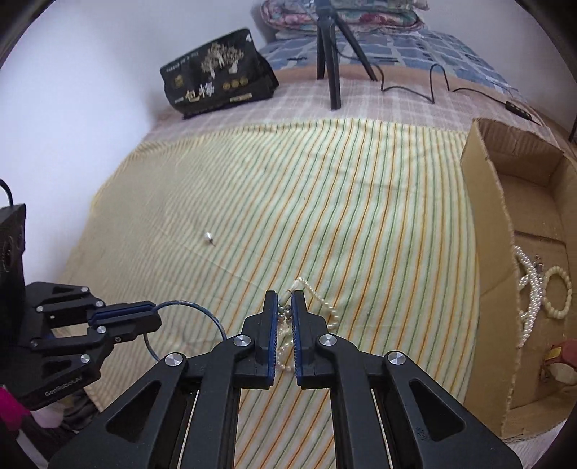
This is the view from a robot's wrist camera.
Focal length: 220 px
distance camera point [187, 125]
39.2 cm
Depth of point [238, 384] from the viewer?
6.5 cm
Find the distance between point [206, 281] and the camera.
19.8 cm
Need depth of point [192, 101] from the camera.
37.3 cm
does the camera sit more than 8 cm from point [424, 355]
yes
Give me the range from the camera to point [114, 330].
10.9 cm
